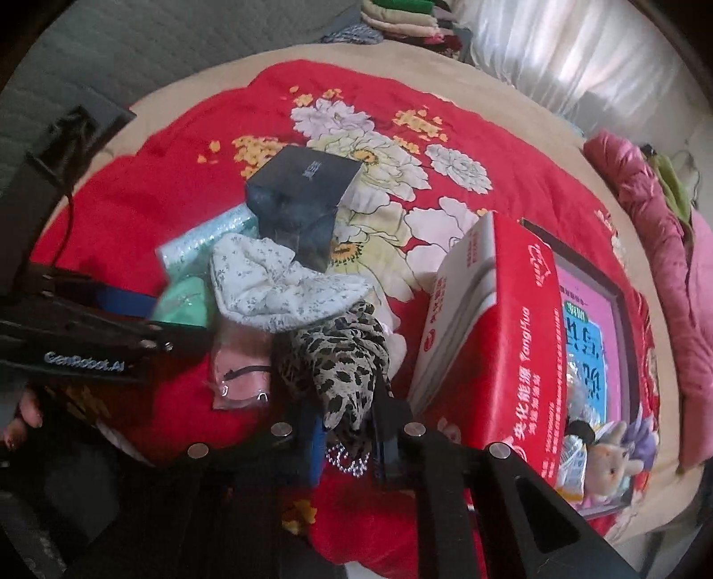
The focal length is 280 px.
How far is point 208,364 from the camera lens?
16.8 cm

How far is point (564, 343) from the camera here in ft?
0.421

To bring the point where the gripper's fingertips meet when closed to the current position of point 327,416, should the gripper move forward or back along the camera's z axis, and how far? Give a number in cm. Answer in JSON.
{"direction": "back", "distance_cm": 3.9}

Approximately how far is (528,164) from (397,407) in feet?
1.804

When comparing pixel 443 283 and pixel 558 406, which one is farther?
pixel 443 283

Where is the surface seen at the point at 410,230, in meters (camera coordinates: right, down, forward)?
(0.057, -0.071, 0.253)

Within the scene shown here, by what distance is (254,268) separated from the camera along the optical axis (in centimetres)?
15.2

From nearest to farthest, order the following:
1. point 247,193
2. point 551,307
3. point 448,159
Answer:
point 551,307, point 247,193, point 448,159

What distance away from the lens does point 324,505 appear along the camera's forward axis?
0.141m

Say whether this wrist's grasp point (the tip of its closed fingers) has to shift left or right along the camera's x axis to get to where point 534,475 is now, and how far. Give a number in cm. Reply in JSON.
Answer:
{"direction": "right", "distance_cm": 4.8}

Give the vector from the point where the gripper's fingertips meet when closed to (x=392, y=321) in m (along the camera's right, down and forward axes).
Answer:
(0.030, -0.024, 0.078)

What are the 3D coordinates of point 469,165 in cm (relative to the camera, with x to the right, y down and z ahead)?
(18.0, -21.2, 35.2)

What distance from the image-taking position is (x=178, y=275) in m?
0.157

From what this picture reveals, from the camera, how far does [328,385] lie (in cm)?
9.7

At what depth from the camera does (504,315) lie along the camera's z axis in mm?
123

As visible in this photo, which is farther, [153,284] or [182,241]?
[153,284]

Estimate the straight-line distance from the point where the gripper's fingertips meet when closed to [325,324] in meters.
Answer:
0.031

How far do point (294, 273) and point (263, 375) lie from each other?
0.068m

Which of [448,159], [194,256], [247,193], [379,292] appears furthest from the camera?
[448,159]

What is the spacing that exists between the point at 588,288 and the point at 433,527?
0.391 metres

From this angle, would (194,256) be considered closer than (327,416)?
No

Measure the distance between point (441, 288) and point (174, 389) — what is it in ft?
0.676

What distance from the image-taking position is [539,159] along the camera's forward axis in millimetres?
427

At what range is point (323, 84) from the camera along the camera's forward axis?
0.408 metres

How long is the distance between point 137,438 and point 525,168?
0.653 meters

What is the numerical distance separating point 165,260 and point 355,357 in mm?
142

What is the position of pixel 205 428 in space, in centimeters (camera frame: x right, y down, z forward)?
(-9.7, 8.3, 15.2)
